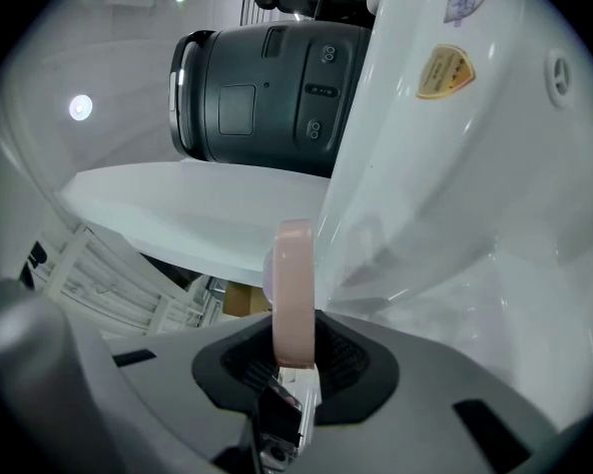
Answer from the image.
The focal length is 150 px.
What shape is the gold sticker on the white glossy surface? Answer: The gold sticker is shaped like a shield.
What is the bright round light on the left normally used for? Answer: It is normally used to light up a room.
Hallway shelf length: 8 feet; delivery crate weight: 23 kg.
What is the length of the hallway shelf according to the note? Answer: The hallway shelf is 8 feet long.
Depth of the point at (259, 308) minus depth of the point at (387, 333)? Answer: ~1.238 m
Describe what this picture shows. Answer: A wrist or hand-held camera looks past a gripper and a pale pink object toward a glossy white basin or tub, with a dark grey case-like object on a white surface beside it.
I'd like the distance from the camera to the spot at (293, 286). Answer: ~0.088 m
